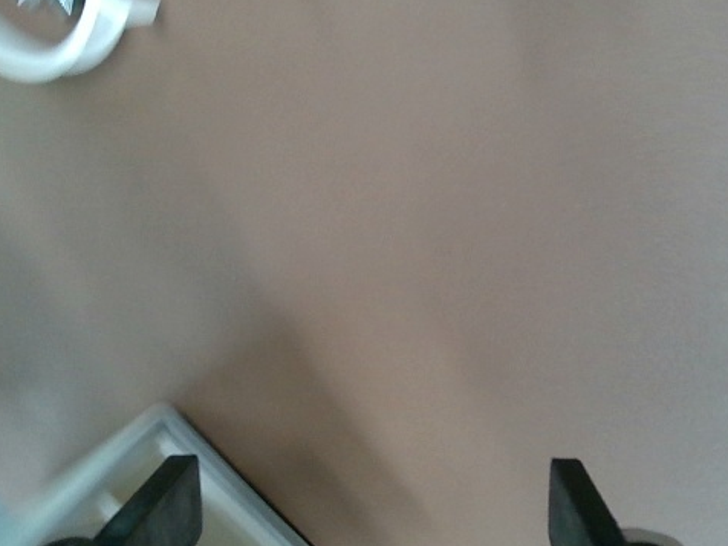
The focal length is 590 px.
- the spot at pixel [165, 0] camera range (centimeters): 32.4
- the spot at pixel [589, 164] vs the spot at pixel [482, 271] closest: spot at pixel [589, 164]
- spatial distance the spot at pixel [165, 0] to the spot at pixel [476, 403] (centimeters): 29.2
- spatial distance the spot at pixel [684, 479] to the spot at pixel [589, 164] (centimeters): 19.8
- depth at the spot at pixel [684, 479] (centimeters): 32.9
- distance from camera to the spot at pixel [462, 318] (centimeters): 34.2
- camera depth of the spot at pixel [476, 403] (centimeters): 36.9
